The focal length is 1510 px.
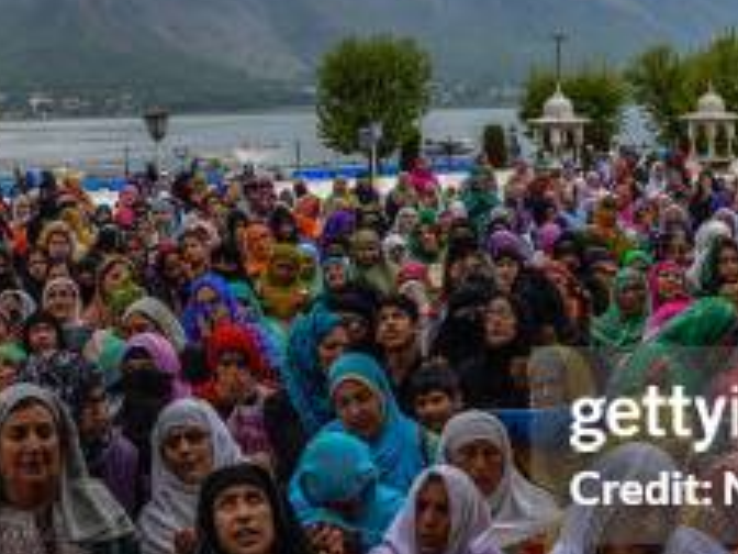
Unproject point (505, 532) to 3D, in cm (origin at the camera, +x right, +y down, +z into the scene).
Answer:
(36, 68, 400)

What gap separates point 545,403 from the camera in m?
5.97

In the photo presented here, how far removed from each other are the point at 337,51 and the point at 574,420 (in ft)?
168

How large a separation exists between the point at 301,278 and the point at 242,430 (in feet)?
10.7

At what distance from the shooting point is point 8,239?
1201 cm

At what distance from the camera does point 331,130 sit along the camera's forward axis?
5491 cm

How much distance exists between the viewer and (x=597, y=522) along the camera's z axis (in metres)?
3.38

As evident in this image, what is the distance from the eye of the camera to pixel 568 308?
771 centimetres

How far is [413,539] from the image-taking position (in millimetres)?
3621

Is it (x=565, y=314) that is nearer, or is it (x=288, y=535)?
(x=288, y=535)

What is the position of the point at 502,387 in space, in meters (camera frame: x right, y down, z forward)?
(0.54, 0.45, 6.13)

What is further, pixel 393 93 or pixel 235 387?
pixel 393 93

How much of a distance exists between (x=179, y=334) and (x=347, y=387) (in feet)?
6.77

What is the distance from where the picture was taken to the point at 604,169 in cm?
2376

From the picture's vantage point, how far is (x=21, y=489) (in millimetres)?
3804

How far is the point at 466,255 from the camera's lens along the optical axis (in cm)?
862

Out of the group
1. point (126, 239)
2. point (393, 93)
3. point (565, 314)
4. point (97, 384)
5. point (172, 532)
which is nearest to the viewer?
point (172, 532)

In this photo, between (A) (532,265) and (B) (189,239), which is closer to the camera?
(A) (532,265)

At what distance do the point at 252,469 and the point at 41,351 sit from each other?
281cm

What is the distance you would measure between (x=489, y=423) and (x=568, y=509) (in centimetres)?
58

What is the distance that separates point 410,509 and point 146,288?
5.54 m

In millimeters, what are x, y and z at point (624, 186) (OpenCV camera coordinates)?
(3263, -1159, 19295)

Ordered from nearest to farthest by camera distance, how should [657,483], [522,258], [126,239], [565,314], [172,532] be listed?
[657,483], [172,532], [565,314], [522,258], [126,239]
